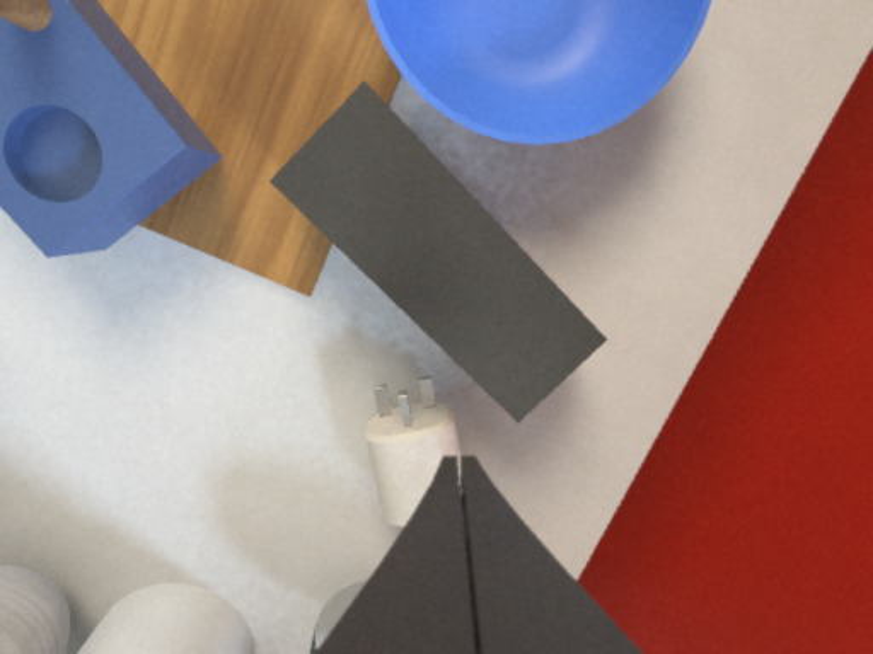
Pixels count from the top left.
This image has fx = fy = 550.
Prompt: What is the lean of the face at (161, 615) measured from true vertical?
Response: Approx. 1°

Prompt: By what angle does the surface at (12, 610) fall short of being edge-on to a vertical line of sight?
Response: Approx. 14°

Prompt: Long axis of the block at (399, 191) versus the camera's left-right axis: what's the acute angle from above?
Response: Approx. 45°

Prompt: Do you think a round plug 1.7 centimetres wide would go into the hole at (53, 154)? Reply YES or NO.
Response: YES

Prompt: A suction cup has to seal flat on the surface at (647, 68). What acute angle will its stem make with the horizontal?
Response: Approx. 27°

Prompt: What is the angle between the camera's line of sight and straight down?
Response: Approx. 13°

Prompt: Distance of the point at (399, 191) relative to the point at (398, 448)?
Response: Approx. 11.2 centimetres

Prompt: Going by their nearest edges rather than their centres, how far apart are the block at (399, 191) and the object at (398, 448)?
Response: Approx. 1.9 centimetres

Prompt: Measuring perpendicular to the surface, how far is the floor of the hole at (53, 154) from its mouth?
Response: Approx. 0.9 centimetres

